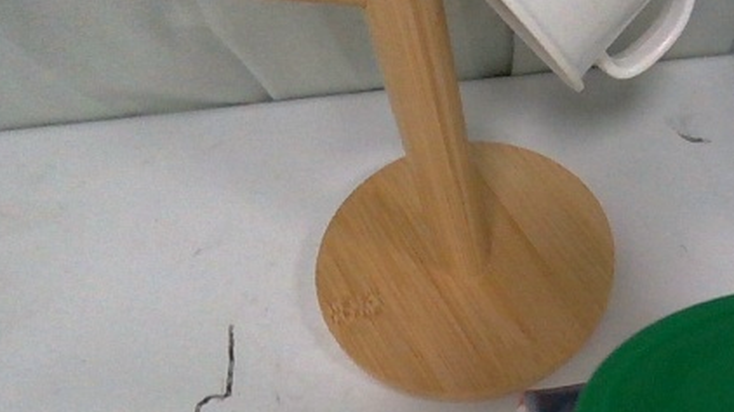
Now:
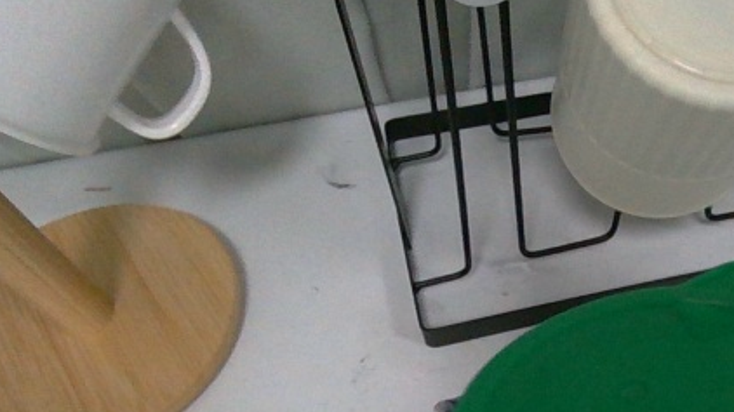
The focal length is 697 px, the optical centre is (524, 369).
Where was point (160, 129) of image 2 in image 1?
[624, 68]
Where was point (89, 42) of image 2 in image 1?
out of view
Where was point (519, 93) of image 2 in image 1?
out of view
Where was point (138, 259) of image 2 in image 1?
[508, 201]
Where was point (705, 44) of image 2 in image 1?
out of view
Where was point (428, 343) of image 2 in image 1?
out of view
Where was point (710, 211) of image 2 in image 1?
out of view
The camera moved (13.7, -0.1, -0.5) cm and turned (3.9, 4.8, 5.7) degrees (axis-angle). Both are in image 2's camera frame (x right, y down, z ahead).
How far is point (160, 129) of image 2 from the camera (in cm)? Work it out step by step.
In image 1: (624, 68)
Lens distortion: small
Corrected for the turn = (624, 68) rotated by (-3.9, -4.8, -5.7) degrees = (536, 119)
Shift in x = 536 - 160 = 376 px
Pixels from centre = 536 - 524 = 12 px
Depth = (focal length · move right - pixels from centre · move ahead) / shift = (697 · 13.7 - 12 · (-0.5)) / 376 = (9548.9 - (-6)) / 376 = 9554.9 / 376 = 25.4 cm
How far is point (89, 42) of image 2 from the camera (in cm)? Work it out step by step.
In image 1: out of view, so can't triangulate
Depth ≈ 20.5 cm
